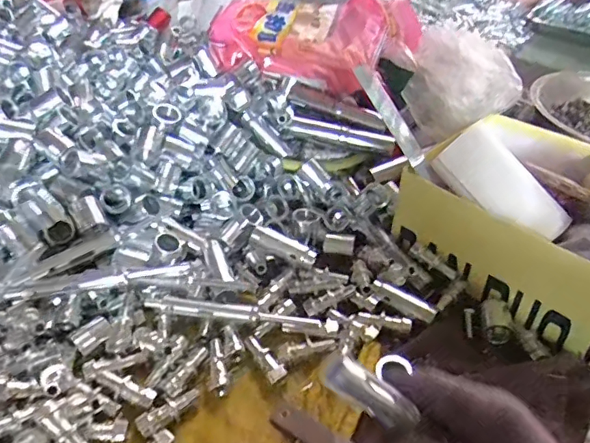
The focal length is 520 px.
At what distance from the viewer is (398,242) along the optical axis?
1.886 feet

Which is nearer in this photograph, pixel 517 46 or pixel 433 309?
pixel 433 309

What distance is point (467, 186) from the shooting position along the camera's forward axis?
1.712 ft

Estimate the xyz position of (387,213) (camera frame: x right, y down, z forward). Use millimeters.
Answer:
(107, -9, 599)

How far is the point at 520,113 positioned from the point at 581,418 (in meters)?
0.460

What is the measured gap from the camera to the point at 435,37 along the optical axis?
610 mm

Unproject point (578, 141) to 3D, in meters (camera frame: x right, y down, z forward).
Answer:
(0.324, -0.092, 0.591)

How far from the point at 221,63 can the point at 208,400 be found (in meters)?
0.396

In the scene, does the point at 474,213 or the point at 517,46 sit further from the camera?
the point at 517,46

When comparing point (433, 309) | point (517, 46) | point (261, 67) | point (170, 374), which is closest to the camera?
point (170, 374)

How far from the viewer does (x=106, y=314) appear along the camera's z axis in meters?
0.484

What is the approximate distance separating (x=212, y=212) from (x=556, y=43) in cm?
91.9

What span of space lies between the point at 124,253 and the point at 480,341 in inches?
13.96

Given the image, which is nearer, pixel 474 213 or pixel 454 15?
pixel 474 213

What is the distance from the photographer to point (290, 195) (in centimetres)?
61.6

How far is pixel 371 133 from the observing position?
59.0 cm

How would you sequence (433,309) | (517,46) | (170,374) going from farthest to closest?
(517,46) → (433,309) → (170,374)

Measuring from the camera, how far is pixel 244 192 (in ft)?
2.077

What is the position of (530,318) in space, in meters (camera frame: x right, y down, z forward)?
(0.226, 0.093, 0.497)

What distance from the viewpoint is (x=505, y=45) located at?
1049 millimetres

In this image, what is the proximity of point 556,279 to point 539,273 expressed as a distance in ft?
0.050

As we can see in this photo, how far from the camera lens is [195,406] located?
431 millimetres

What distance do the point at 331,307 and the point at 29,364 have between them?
262 millimetres
